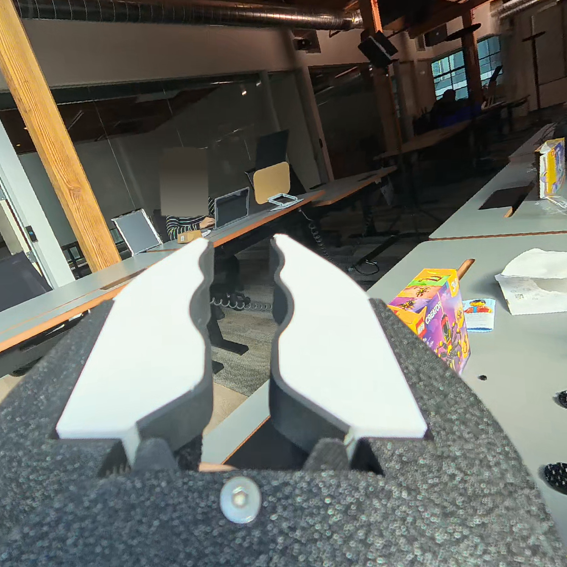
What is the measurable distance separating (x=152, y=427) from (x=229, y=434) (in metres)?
0.498

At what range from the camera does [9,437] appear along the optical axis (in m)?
0.057

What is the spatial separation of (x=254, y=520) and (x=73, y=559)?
0.024 metres

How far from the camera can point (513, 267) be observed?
66.6 cm

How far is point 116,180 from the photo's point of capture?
3.548 m

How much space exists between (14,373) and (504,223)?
236.9 cm

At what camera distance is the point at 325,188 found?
3504mm

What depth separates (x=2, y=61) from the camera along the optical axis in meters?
1.765

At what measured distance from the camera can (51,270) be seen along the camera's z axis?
9.956 feet

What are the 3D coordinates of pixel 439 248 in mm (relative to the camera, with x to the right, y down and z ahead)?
(417, -102, 996)

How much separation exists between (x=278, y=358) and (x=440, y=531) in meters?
0.039

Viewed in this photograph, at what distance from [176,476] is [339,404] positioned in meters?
0.033

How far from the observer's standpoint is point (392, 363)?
0.080m

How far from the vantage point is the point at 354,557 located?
4.8 cm

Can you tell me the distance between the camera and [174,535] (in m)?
0.046

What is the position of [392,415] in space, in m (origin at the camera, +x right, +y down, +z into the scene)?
(0.020, 0.025, 0.070)

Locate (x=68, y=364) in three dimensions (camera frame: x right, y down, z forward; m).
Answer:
(-0.047, 0.017, 0.070)
